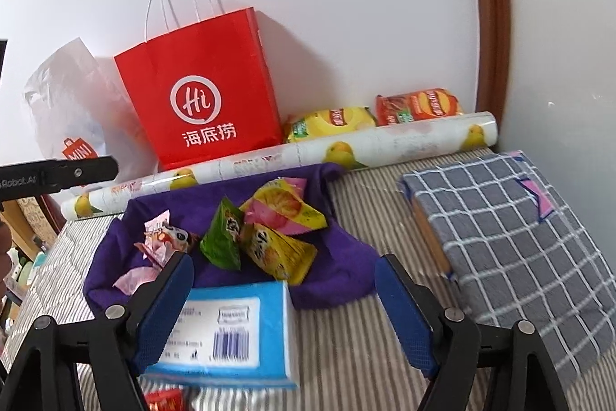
If this scene were split into depth-ordered layers for compositing, would the layer for the yellow packet @ (287,259) sit below the layer for the blue tissue pack?
yes
Suppose a laser rangefinder on the camera measures both. Which reflection returns sooner, the blue tissue pack or the yellow packet @ (287,259)?
the blue tissue pack
